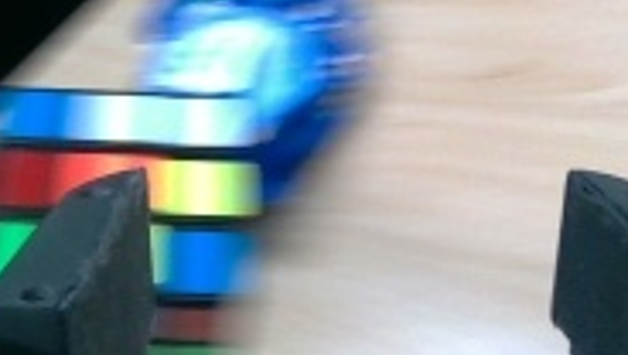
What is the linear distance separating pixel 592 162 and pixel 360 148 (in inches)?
4.04

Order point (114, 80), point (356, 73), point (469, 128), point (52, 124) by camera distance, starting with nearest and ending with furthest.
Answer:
point (52, 124) → point (469, 128) → point (356, 73) → point (114, 80)

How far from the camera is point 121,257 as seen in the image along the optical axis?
0.284 ft

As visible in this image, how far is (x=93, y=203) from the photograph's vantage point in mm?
91

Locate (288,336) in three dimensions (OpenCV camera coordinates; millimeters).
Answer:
(-10, 61, 286)

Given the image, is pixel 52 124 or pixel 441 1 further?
pixel 441 1

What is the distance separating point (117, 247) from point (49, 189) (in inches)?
4.75

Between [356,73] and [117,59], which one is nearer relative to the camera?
[356,73]

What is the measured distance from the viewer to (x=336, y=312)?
0.931ft

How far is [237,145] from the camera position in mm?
194

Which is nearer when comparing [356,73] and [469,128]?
[469,128]

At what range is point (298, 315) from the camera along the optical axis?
29.0 centimetres

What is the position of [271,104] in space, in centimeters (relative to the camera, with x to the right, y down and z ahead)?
(-2.1, -3.5, 35.6)

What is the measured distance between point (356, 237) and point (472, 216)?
48 mm

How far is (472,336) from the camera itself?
25.3 cm

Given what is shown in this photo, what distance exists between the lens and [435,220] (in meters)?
0.294

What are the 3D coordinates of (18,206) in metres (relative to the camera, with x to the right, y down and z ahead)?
(-0.079, 0.008, 0.196)

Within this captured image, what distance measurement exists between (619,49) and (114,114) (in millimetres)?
220

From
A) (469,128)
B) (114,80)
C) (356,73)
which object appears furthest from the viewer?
(114,80)

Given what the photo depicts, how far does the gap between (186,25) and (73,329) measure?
1.201ft

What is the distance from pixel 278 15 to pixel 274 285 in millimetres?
166

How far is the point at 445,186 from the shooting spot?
0.304 meters

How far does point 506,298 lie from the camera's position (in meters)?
0.258
